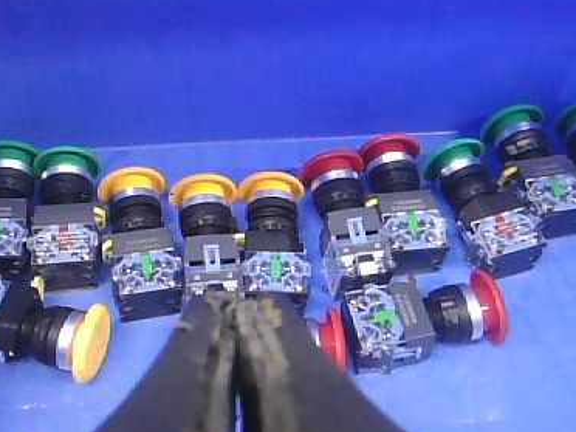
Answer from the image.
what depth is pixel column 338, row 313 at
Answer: 38.1 cm.
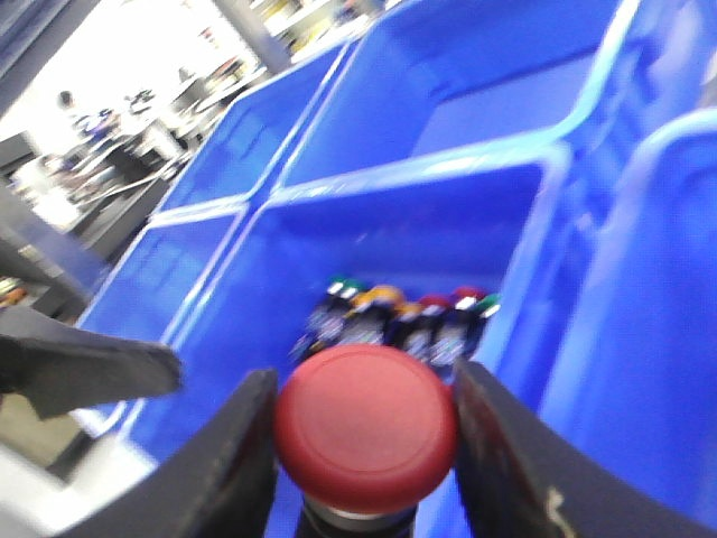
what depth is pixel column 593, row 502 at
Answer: 6.7 cm.
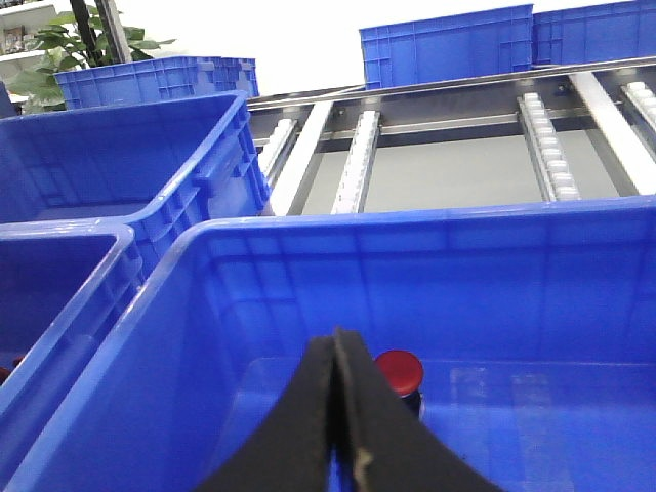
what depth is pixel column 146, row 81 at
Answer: 149.1 cm.
